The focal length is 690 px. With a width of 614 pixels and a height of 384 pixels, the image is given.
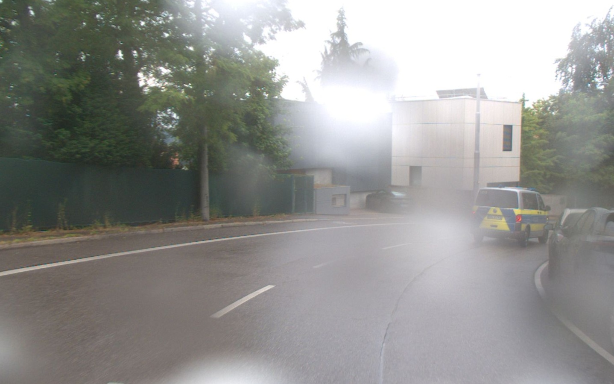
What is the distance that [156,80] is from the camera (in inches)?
946

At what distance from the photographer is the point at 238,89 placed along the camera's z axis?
23.5 m

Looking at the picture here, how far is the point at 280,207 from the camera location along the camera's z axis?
30506 mm

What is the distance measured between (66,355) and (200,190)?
1907 centimetres

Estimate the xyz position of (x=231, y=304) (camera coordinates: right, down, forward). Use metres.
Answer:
(-1.02, 1.44, 9.24)

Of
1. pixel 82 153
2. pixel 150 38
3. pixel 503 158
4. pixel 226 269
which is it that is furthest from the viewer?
pixel 503 158

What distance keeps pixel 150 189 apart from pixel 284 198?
929 cm

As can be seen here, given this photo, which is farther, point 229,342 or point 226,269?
point 226,269

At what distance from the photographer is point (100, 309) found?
839 centimetres

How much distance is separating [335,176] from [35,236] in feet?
82.4

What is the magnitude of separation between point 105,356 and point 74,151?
1353 centimetres

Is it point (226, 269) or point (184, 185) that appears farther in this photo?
point (184, 185)

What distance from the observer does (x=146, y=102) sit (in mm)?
21334

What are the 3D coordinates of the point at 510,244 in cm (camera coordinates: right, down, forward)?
(704, 172, 2405)

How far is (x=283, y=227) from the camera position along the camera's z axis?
24862 mm

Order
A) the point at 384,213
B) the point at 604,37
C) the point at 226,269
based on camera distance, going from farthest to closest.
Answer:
the point at 604,37 → the point at 384,213 → the point at 226,269

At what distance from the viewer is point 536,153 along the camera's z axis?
178 feet

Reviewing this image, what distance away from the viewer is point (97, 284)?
10322 mm

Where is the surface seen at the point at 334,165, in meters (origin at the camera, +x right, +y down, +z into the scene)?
(1.59, -1.49, 40.28)

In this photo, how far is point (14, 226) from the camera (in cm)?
1664

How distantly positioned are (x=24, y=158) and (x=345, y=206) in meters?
18.3

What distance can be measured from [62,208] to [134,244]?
304cm

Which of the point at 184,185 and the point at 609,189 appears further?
the point at 609,189
